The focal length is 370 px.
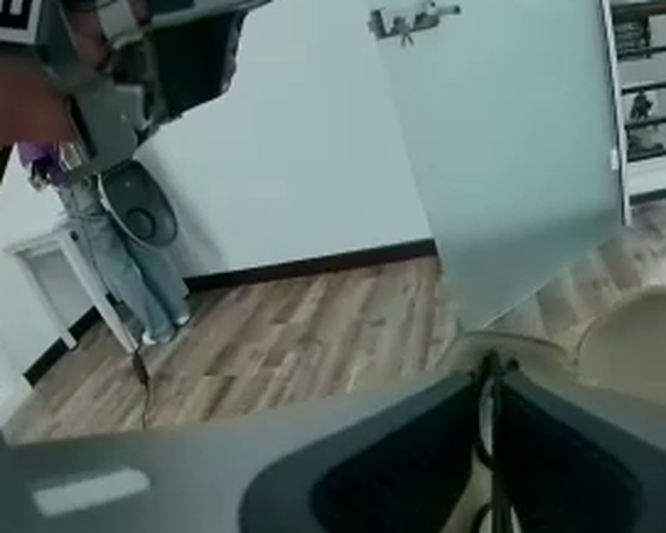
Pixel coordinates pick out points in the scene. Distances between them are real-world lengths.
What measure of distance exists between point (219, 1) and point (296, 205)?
1.713 metres

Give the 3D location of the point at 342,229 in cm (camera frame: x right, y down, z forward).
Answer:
(4.4, -18.0, 188.9)

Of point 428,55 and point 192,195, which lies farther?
point 192,195

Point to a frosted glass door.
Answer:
(433, 13)

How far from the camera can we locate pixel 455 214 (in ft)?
3.452

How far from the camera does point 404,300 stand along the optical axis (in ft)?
5.208

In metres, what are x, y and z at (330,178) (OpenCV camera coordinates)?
(-0.023, -0.405, 1.748)

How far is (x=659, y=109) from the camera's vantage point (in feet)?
4.106

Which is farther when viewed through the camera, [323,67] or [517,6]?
[323,67]

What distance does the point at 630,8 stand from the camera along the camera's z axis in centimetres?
93.1

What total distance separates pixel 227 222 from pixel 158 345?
745 millimetres

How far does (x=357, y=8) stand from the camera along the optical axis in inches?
50.20

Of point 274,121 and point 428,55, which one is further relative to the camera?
point 274,121

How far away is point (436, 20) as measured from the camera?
2.654 feet

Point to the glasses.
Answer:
[487,517]

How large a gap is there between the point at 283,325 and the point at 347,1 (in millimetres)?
1411

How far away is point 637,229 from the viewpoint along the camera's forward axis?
47.27 inches

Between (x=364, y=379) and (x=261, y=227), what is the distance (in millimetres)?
1056

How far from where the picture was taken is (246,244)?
216.0cm
